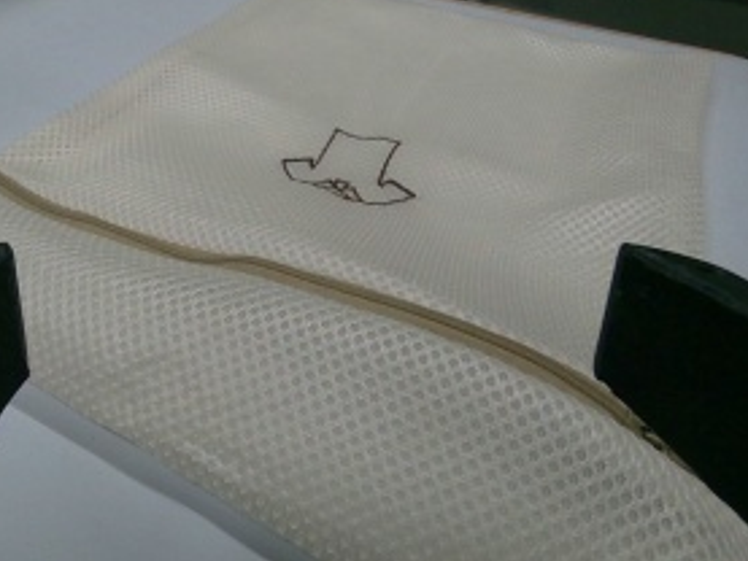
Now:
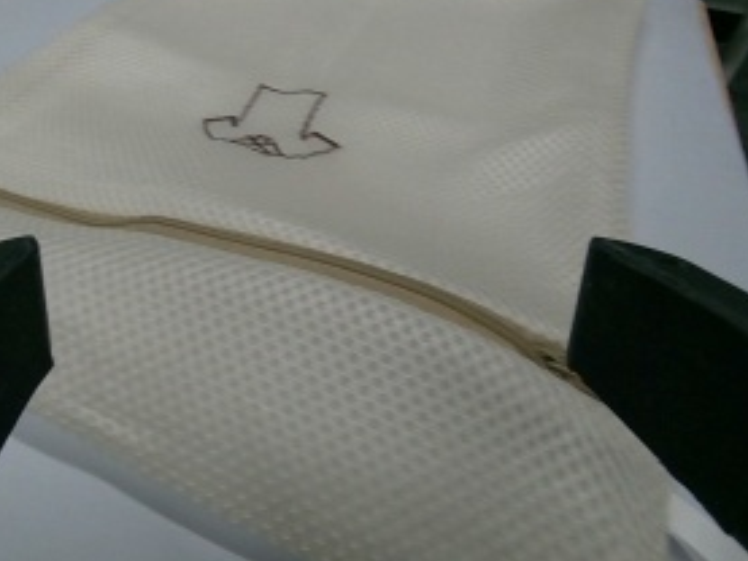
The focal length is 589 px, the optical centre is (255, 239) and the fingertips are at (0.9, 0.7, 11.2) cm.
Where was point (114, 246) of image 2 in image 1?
[216, 284]
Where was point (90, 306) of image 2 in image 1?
[196, 342]
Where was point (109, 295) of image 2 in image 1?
[214, 333]
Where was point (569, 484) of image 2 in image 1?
[671, 559]
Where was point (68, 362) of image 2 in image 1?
[173, 396]
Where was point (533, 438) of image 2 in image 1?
[633, 508]
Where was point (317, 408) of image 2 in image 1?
[400, 451]
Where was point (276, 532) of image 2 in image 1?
out of view
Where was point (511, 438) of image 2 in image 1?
[615, 506]
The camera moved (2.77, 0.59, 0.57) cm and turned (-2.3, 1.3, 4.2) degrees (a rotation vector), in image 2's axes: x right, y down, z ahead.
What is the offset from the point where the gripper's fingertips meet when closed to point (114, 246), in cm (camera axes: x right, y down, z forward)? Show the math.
In image 1: (216, 284)
Lens distortion: small
Corrected for the turn = (216, 284) rotated by (2.3, -1.3, -4.2) degrees = (205, 264)
Parallax in x = 205 - 114 = 91 px
Pixels from centre = 205 - 255 = -50 px
Depth = (focal length × move right - pixels from centre × move ahead) / parallax = (589 × 2.77 - (-50) × 0.57) / 91 = (1631.53 - (-28.5)) / 91 = 1660.03 / 91 = 18.2 cm
Right of the camera = (x - centre x) × depth / focal length = (114 - 255) × 18.2 / 589 = -4.4 cm
Down from the camera = (y - centre y) × depth / focal length = (246 - 239) × 18.2 / 589 = 0.2 cm
From the fingertips = (right, down, depth) - fingertips = (-4.4, 0.2, 18.2) - (0.9, 0.7, 11.2) = (-5.3, -0.5, 7.0) cm
Between the fingers? no
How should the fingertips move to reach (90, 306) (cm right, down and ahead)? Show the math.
In image 1: (196, 342)
Lens distortion: small
Corrected for the turn = (196, 342) rotated by (2.3, -1.3, -4.2) degrees = (190, 323)
Parallax in x = 190 - 90 = 100 px
Pixels from centre = 190 - 255 = -65 px
Depth = (focal length × move right - pixels from centre × move ahead) / parallax = (589 × 2.77 - (-65) × 0.57) / 100 = (1631.53 - (-37.05)) / 100 = 1668.58 / 100 = 16.7 cm
Right of the camera = (x - centre x) × depth / focal length = (90 - 255) × 16.7 / 589 = -4.7 cm
Down from the camera = (y - centre y) × depth / focal length = (306 - 239) × 16.7 / 589 = 1.9 cm
From the fingertips = (right, down, depth) - fingertips = (-4.7, 1.9, 16.7) - (0.9, 0.7, 11.2) = (-5.6, 1.2, 5.5) cm
Between the fingers? no
